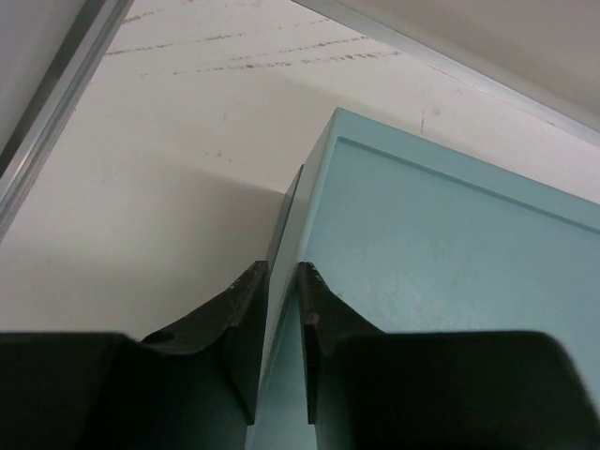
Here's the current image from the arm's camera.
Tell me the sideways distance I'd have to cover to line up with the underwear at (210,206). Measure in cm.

I'd need a view that shows the underwear, and this one doesn't.

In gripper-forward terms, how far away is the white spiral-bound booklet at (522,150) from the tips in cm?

I can't answer that: there isn't a white spiral-bound booklet in the photo.

Find a teal box. Give the pixel, then the depth in cm.

(450,272), 17.7 centimetres

